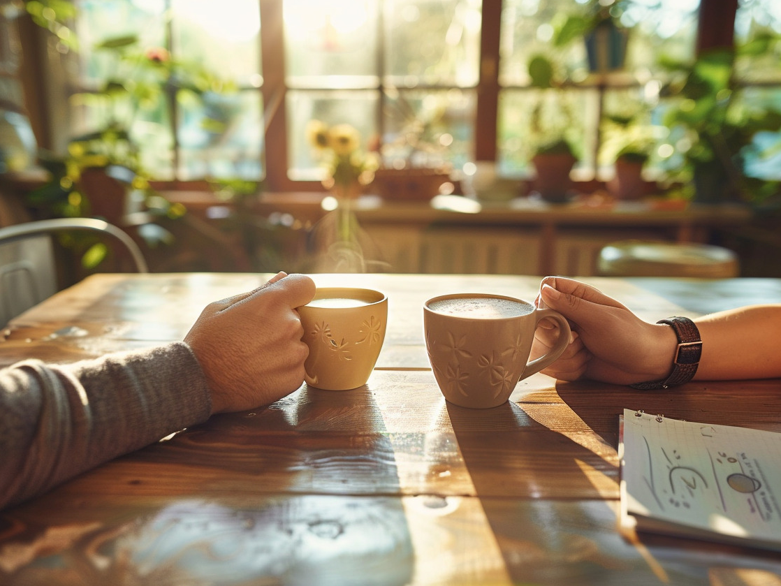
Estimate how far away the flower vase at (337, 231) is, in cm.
243.2
